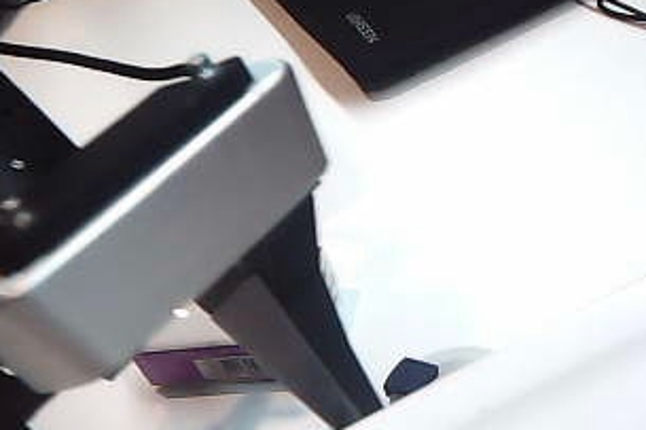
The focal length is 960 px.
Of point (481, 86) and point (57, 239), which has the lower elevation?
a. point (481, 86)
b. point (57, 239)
a
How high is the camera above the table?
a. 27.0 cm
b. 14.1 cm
a
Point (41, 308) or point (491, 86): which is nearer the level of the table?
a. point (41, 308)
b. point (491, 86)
b
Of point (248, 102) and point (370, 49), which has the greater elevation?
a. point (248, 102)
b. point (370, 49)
a
